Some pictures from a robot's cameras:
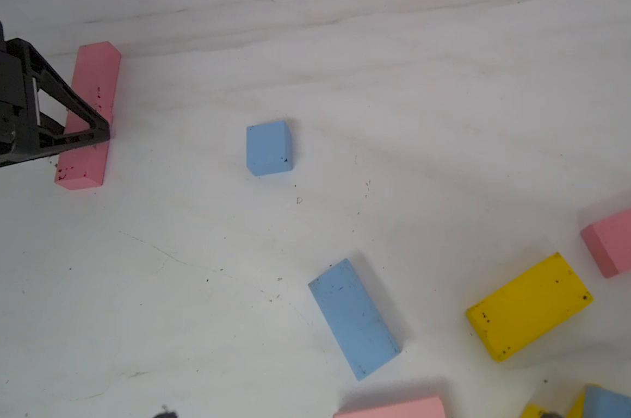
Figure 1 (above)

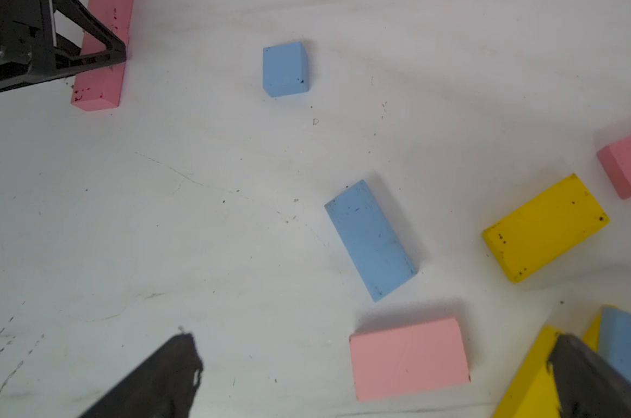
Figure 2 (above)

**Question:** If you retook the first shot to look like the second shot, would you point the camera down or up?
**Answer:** Down.

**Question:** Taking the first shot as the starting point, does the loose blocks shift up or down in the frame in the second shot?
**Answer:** Up.

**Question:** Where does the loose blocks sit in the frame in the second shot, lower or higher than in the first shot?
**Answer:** Higher.

